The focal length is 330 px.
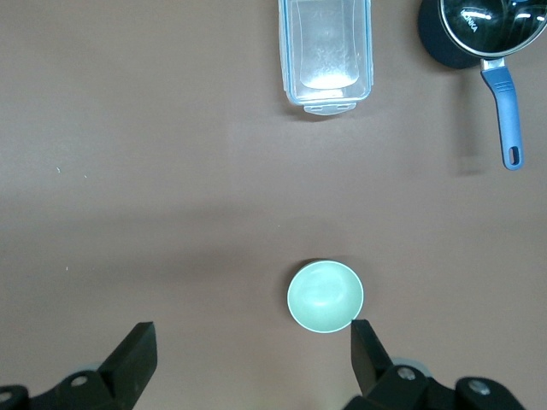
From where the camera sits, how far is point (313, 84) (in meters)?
0.51

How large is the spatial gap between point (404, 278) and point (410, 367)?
0.58 metres

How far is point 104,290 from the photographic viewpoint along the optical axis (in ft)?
2.05

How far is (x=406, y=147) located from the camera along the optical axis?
599 millimetres

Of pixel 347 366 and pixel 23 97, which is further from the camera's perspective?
pixel 347 366

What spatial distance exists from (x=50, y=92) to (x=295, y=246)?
1.672 ft

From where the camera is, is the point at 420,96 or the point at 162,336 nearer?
the point at 420,96

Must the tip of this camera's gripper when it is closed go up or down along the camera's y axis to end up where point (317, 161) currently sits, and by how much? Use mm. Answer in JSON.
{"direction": "up", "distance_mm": 140}

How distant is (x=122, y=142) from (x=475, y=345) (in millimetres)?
786

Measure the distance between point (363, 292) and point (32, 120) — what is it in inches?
26.04

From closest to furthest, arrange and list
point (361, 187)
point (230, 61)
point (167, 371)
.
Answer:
point (230, 61) < point (361, 187) < point (167, 371)

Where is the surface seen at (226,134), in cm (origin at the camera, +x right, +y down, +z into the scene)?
(-8.8, -12.7, 58.7)

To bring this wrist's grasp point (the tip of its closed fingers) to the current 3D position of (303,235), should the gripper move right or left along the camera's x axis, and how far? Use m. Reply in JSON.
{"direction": "right", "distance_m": 0.063}

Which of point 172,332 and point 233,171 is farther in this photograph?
point 172,332

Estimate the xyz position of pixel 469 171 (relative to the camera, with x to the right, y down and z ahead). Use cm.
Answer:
(35.9, -6.5, 60.7)

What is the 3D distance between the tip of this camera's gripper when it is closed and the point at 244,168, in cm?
45.4

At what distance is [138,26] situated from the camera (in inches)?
21.90

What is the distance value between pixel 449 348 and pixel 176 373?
0.55m

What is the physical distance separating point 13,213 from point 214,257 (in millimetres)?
374

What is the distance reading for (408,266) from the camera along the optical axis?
2.078 ft

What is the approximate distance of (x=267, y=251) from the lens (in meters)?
0.62

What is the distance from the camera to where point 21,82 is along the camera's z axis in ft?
1.85

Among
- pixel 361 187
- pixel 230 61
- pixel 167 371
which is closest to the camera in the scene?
pixel 230 61

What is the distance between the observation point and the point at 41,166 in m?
0.59

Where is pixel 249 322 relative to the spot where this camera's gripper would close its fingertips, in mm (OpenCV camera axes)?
(-41, 166, 479)

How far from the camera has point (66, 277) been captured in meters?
0.62

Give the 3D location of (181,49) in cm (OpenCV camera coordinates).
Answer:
(-16.1, -27.0, 56.3)
